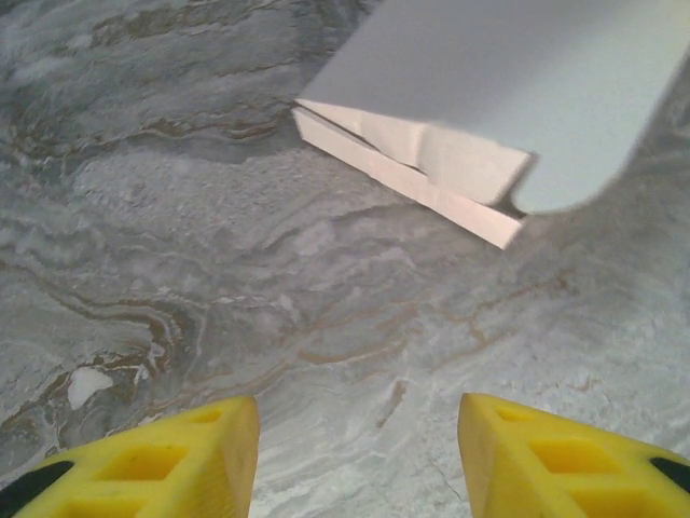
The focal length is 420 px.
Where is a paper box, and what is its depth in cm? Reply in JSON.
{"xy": [507, 97], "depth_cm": 16.9}
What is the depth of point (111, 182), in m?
0.247
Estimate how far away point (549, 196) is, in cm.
14.2
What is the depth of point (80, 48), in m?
0.287
